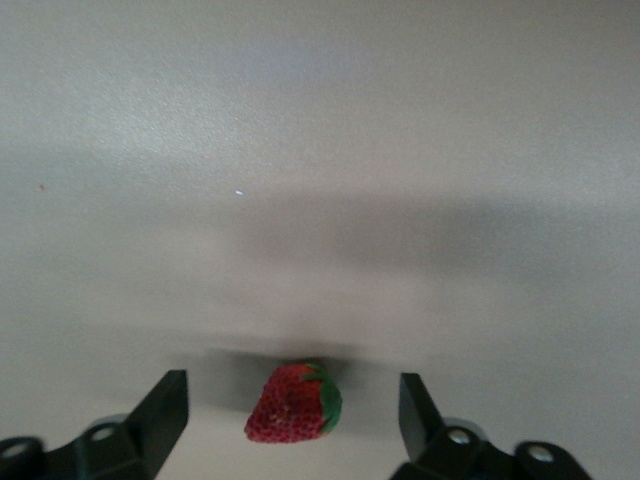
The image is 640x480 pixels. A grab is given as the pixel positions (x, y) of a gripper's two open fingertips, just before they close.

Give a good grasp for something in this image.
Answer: [[230, 395], [364, 398]]

